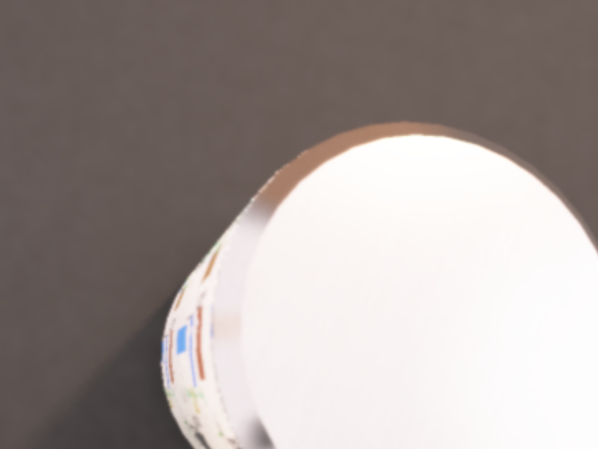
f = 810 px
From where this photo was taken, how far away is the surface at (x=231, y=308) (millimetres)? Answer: 130
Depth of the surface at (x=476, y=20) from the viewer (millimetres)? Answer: 279
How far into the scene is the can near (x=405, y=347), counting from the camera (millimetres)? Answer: 134
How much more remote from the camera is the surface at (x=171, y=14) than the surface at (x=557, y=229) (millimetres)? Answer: 108
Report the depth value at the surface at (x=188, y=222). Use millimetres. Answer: 241
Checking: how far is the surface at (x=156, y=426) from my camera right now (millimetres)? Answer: 228
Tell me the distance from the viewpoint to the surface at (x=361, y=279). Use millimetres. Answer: 134
